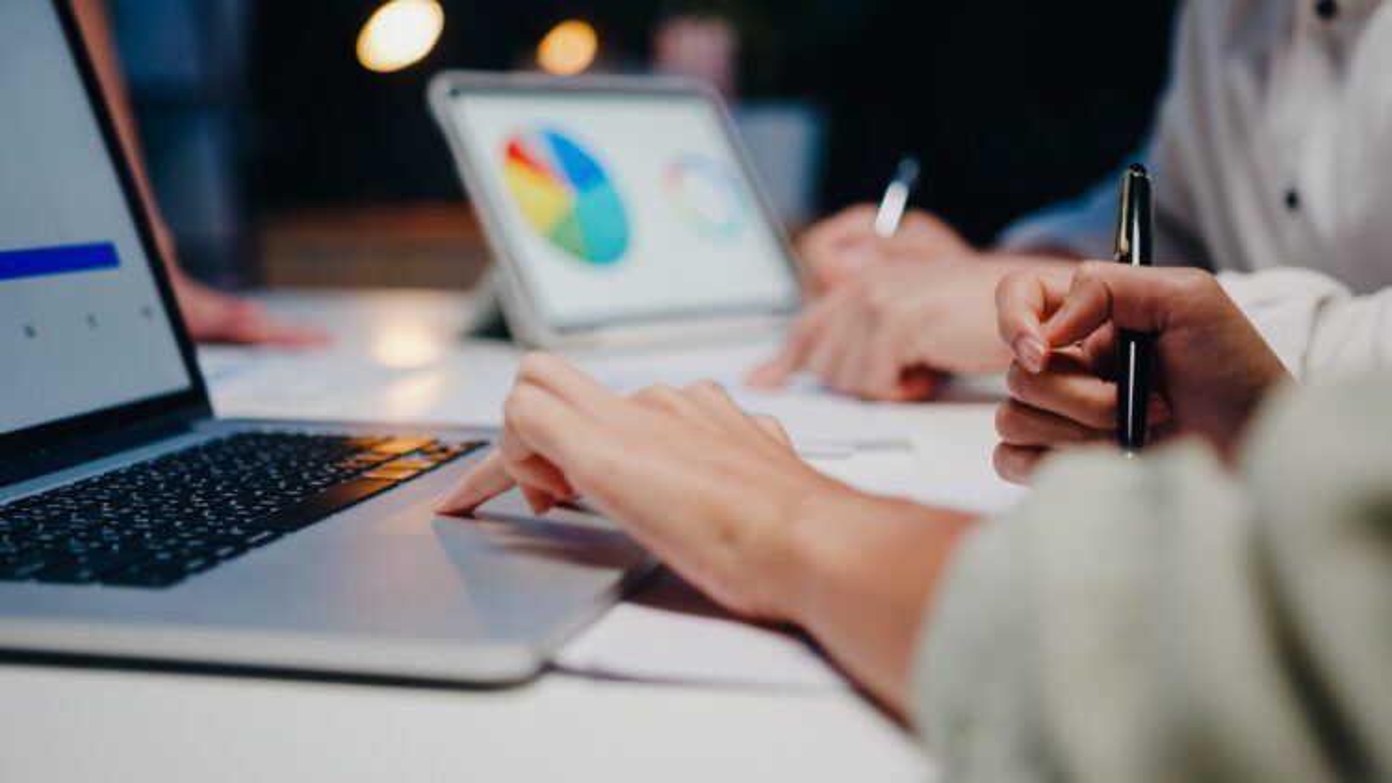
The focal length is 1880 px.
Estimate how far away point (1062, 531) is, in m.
0.51
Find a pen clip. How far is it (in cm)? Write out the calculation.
Pixel: (1134, 216)
Edges: (1133, 262), (1136, 164)
Size in pixels = √((1136 − 1133)² + (262 − 164)²) = 98 px
True size ≈ 4.1 cm
Distance from the camera = focal length × true size / size in pixels = 1880 × 4.1 / 98 = 78.7 cm
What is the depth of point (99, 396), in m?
0.83
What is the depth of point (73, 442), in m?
0.81
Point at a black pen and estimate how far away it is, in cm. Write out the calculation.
Pixel: (1129, 338)
Edges: (1133, 453), (1136, 164)
Size in pixels = √((1136 − 1133)² + (453 − 164)²) = 289 px
True size ≈ 11.7 cm
Distance from the camera = focal length × true size / size in pixels = 1880 × 11.7 / 289 = 76.1 cm
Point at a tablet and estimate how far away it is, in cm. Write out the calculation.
Pixel: (617, 208)
Edges: (431, 97), (795, 308)
Size in pixels = √((795 − 431)² + (308 − 97)²) = 421 px
True size ≈ 28.3 cm
Distance from the camera = focal length × true size / size in pixels = 1880 × 28.3 / 421 = 126.4 cm
